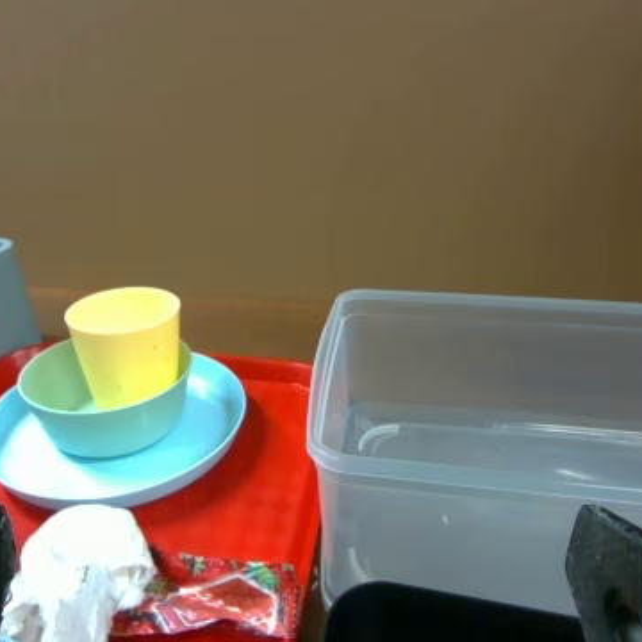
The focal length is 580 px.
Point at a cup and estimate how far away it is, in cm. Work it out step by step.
Position in the image: (123, 321)
Edges: (116, 289), (147, 399)
Size in pixels = sqrt((147 - 116)^2 + (399 - 289)^2) = 114 px
True size ≈ 8.1 cm
Distance = focal length * true size / size in pixels = 580 * 8.1 / 114 = 41.2 cm
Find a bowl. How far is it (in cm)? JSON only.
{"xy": [95, 434], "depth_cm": 36.2}
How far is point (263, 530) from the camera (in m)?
0.332
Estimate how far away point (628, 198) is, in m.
0.532
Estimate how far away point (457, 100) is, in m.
0.525
